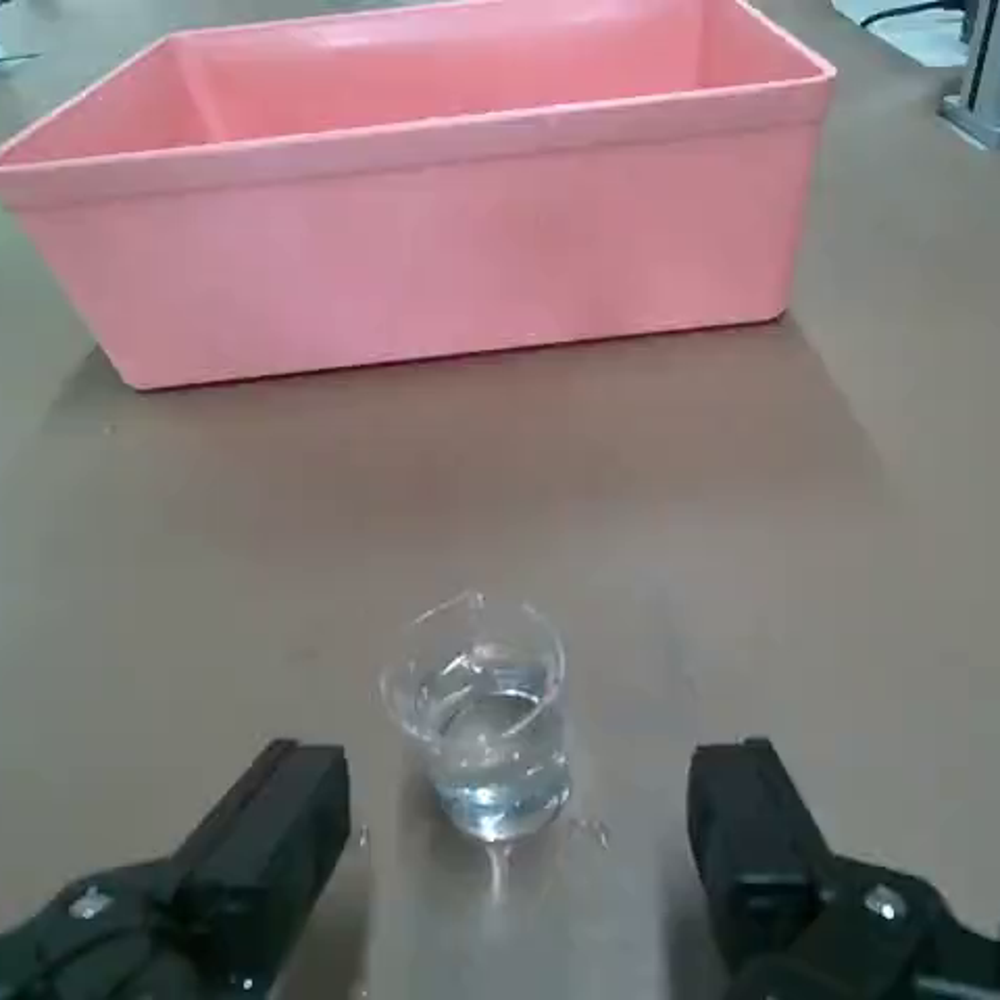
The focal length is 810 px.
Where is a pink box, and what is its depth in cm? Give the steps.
Location: (473, 176)
Opposite edges: (24, 226), (817, 137)
Apparent size = √((817 − 24)² + (226 − 137)²) = 798 px
Physical size ≈ 30.1 cm
Distance from the camera = focal length × physical size / apparent size = 810 × 30.1 / 798 = 30.6 cm
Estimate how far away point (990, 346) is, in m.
0.338
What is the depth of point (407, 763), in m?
0.210
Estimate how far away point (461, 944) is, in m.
0.175
